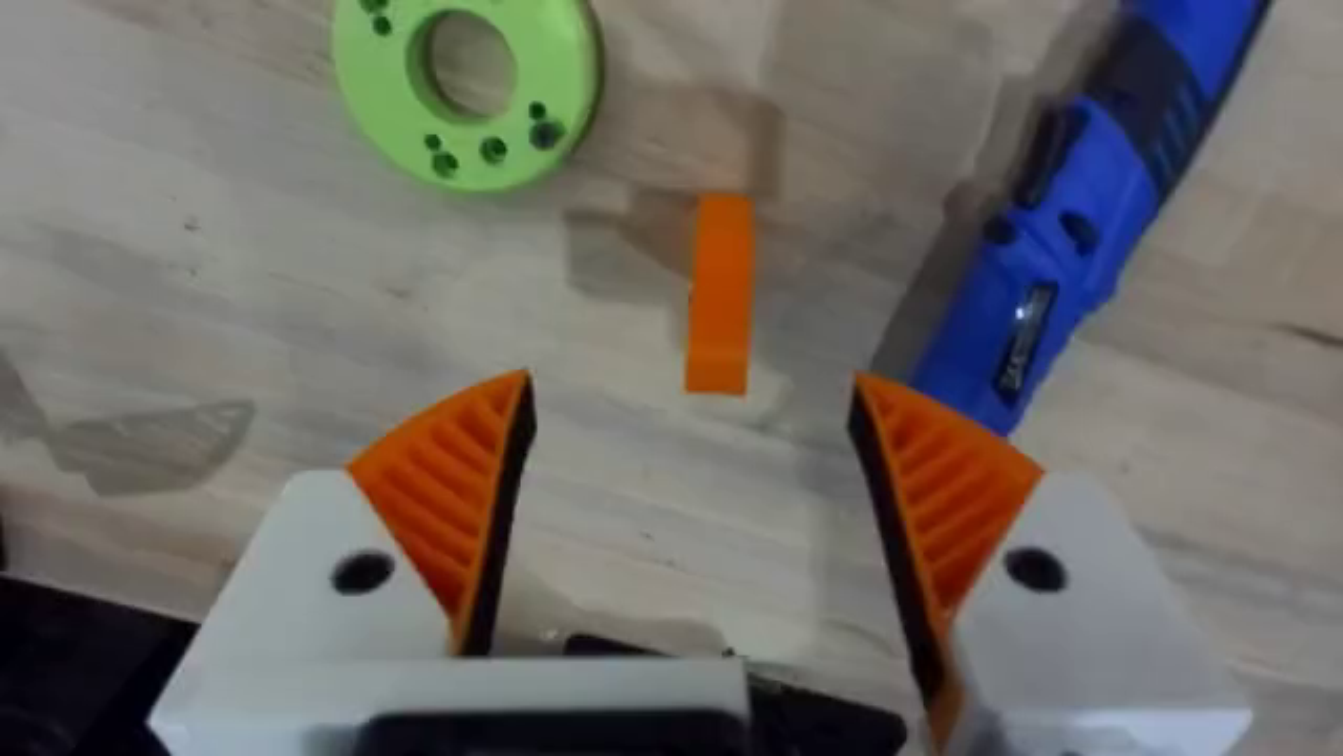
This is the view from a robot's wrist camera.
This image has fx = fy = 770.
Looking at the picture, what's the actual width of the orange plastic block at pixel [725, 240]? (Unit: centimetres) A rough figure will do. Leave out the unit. 2
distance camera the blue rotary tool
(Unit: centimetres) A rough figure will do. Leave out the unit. 26
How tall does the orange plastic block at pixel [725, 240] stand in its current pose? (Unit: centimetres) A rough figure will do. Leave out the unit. 9
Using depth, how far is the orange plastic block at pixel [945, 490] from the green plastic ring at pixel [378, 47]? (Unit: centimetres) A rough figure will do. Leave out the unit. 25
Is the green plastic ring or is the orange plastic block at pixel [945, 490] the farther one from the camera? green plastic ring
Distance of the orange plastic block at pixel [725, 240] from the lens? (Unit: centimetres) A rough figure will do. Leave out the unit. 27
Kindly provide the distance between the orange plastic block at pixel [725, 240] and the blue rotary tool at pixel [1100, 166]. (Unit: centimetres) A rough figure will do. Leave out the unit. 13
